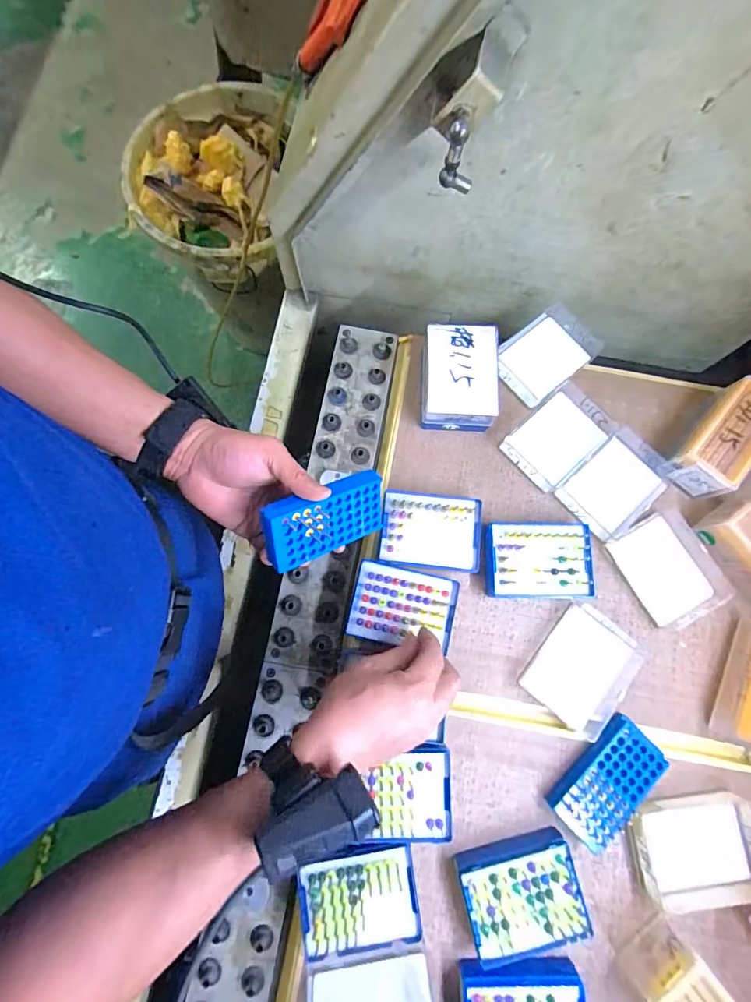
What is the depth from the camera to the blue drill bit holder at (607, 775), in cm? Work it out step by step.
Edge pixels: (648, 738), (568, 829)
Real size parallel to the image plane: about 11.7 cm
Size in the image = sqrt((648 - 568)^2 + (829 - 738)^2) = 121 px
Focal length: about 440 px
Distance from the camera = focal length * real size / size in the image = 440 * 11.7 / 121 = 42.5 cm
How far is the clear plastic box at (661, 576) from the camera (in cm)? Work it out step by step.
Edge pixels: (639, 521), (702, 617)
Real size parallel to the image plane: about 12.3 cm
Size in the image = sqrt((702 - 639)^2 + (617 - 521)^2) = 115 px
Distance from the camera = focal length * real size / size in the image = 440 * 12.3 / 115 = 47.1 cm
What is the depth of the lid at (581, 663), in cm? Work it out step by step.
Edge pixels: (616, 626), (551, 713)
Real size parallel to the image plane: about 11.3 cm
Size in the image = sqrt((616 - 551)^2 + (713 - 626)^2) = 109 px
Distance from the camera = focal length * real size / size in the image = 440 * 11.3 / 109 = 45.6 cm
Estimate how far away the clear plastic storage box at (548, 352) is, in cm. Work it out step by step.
Edge pixels: (505, 386), (580, 323)
Real size parallel to the image plane: about 11.5 cm
Size in the image = sqrt((580 - 505)^2 + (386 - 323)^2) = 98 px
Distance from the camera = focal length * real size / size in the image = 440 * 11.5 / 98 = 51.6 cm
